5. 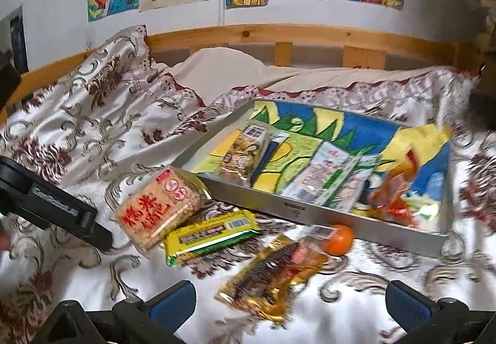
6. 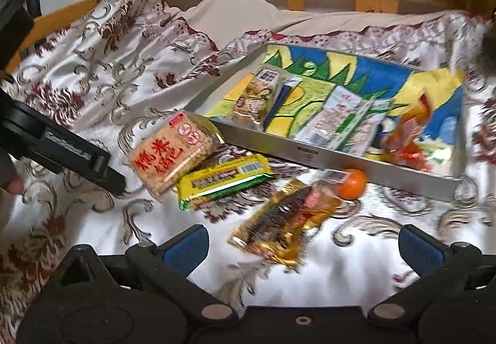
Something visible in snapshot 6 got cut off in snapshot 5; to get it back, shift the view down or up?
down
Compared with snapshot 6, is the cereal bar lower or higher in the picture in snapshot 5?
lower
